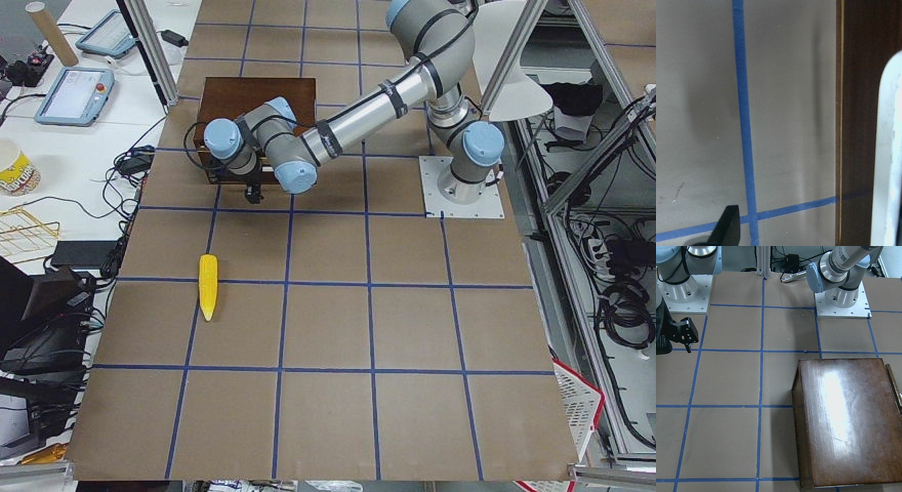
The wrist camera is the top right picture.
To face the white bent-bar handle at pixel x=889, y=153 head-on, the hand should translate 42 millimetres right and 44 millimetres up.
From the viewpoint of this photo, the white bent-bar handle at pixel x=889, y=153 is 131 millimetres away.
